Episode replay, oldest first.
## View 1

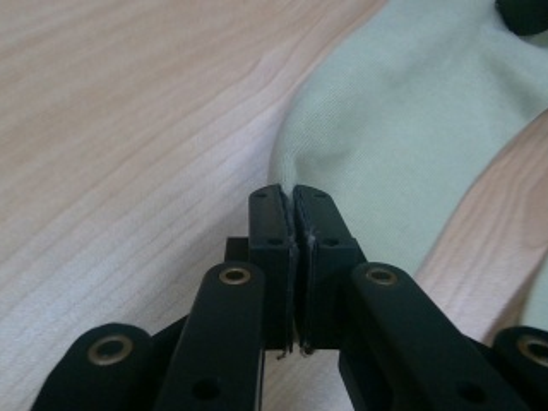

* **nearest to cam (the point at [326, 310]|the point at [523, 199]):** the point at [326, 310]
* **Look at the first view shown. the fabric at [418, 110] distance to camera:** 15.0 centimetres
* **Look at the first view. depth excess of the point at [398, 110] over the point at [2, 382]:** 4.4 centimetres
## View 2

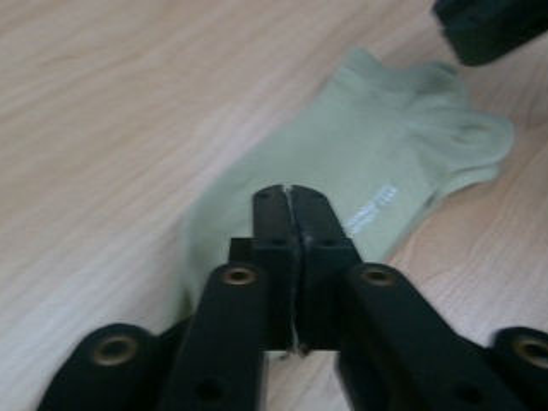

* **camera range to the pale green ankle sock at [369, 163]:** 19.0 centimetres
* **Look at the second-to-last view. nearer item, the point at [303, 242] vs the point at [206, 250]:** the point at [303, 242]
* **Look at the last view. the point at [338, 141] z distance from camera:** 19.4 centimetres
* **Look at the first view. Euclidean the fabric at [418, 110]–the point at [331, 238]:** 9.4 centimetres
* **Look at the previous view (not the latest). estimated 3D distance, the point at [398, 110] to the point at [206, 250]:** 9.1 centimetres
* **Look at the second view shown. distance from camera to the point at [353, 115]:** 20.3 centimetres
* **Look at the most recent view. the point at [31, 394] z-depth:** 13.2 centimetres
